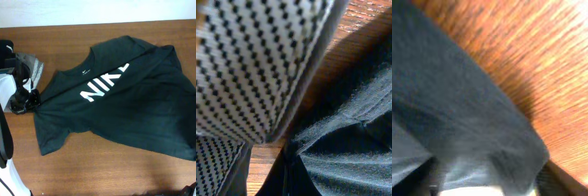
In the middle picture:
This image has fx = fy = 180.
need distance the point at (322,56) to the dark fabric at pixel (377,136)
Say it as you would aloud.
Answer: Two inches.
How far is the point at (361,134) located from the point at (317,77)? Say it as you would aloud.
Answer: Two inches.
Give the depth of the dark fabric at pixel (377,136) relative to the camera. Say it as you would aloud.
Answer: Four inches.
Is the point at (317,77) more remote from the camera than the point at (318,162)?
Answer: No.
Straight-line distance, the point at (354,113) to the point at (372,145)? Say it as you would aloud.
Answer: One inch.
